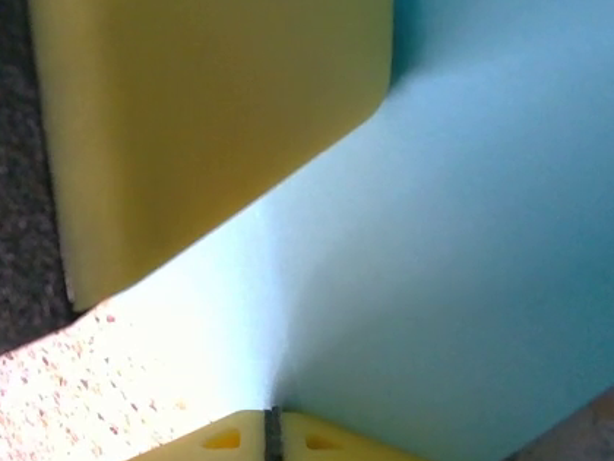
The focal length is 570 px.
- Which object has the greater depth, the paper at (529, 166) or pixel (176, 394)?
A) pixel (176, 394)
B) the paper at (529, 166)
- A
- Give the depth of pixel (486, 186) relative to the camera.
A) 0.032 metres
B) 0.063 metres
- B
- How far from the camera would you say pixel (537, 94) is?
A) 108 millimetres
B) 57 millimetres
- B
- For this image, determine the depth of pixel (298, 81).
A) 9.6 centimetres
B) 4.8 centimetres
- B
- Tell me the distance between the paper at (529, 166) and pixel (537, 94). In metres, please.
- 0.007 metres.
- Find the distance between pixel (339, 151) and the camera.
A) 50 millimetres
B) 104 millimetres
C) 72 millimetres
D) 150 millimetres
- C
